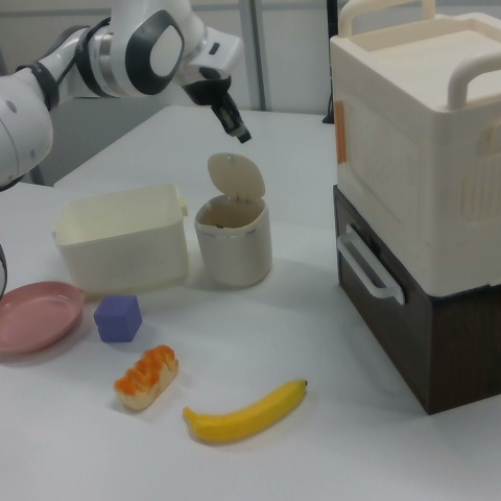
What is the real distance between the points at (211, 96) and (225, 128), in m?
0.056
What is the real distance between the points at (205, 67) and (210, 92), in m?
0.070
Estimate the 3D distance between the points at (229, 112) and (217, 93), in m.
0.041
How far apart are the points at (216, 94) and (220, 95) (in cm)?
0.8
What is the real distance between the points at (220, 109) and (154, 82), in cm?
18.1
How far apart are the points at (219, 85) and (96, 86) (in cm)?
19.9
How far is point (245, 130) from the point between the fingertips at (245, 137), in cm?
2.1
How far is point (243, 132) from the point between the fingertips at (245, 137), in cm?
2.9
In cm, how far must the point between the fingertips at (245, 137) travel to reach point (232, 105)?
9.2
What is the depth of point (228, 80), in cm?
99.3
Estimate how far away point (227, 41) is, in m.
0.920
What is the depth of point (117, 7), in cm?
83.2
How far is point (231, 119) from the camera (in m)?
1.013
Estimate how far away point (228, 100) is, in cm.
102.4
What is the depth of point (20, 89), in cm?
68.8
